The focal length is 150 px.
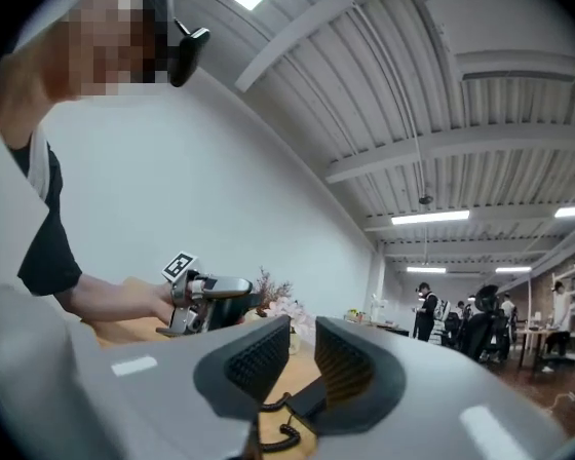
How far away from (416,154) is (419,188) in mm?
1057

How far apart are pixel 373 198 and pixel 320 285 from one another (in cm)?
199.2

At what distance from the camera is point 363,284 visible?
3.511 meters

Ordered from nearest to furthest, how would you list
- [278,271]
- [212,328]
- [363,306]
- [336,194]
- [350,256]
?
[212,328] < [278,271] < [336,194] < [350,256] < [363,306]

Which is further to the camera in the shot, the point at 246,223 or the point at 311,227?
the point at 311,227

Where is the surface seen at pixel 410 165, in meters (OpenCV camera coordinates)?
(1.797, -0.999, 1.827)

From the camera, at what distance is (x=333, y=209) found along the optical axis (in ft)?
8.687

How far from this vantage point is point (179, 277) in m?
0.248

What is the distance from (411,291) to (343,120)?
5263 millimetres

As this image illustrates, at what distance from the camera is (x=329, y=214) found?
256.6 cm

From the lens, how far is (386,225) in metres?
2.983

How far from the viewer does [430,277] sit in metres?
3.723

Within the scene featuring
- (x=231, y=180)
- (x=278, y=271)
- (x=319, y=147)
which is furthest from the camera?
(x=319, y=147)

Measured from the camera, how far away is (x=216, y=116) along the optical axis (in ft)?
4.489

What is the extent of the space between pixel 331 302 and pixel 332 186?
2.043m

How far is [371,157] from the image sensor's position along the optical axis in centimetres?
181.8

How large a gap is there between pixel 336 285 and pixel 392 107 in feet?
9.238

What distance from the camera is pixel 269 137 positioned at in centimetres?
180.8

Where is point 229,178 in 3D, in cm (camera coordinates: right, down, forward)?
(-57.9, -51.6, 148.5)

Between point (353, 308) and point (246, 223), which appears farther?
point (353, 308)

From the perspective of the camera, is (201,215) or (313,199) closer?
(201,215)

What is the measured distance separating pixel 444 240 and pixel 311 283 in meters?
3.931

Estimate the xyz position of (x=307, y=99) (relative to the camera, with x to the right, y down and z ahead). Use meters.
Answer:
(0.205, -1.592, 1.576)
